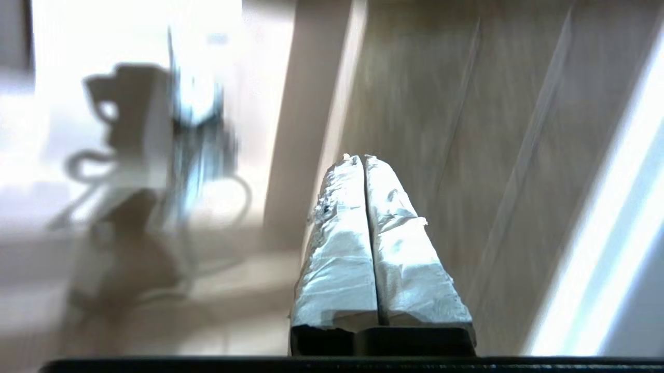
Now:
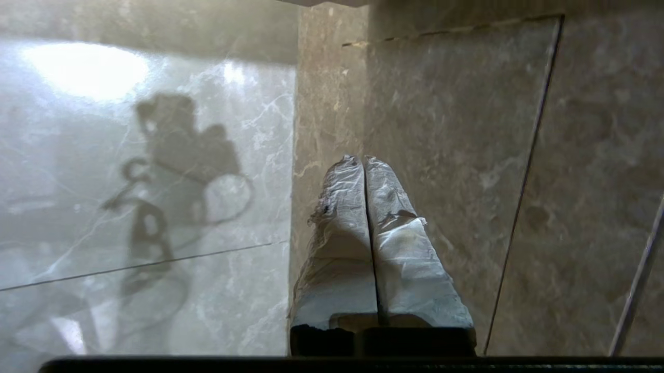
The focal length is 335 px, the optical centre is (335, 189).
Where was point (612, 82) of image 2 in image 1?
[508, 71]
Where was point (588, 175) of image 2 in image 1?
[488, 135]
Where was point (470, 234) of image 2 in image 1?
[411, 183]
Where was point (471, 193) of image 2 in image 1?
[415, 151]
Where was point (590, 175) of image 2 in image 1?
[490, 135]
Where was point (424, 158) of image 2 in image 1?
[385, 124]
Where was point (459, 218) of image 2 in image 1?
[405, 171]
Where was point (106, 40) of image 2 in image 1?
out of view
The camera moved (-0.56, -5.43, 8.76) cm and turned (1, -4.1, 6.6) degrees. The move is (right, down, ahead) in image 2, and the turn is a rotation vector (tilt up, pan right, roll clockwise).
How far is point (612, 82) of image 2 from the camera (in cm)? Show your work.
Match in image 1: (508, 71)
Lens distortion: small
With the camera's turn undone = (508, 71) rotated by (-1, 4.1, -6.6) degrees = (523, 52)
Parallax in x = 523 − 612 = -89 px
Pixels from centre = 523 − 335 = 188 px
Depth = (focal length × move right − pixels from centre × move ahead) / parallax = (335 × (-0.56) − 188 × 8.76) / (-89) = (-187.6 − 1646.88) / (-89) = -1834.48 / (-89) = 20.6 cm
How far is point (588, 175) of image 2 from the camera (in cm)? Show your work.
Match in image 1: (488, 135)
Lens distortion: small
With the camera's turn undone = (488, 135) rotated by (-1, 4.1, -6.6) degrees = (510, 120)
Parallax in x = 510 − 588 = -78 px
Pixels from centre = 510 − 335 = 175 px
Depth = (focal length × move right − pixels from centre × move ahead) / parallax = (335 × (-0.56) − 175 × 8.76) / (-78) = (-187.6 − 1533) / (-78) = -1720.6 / (-78) = 22.1 cm
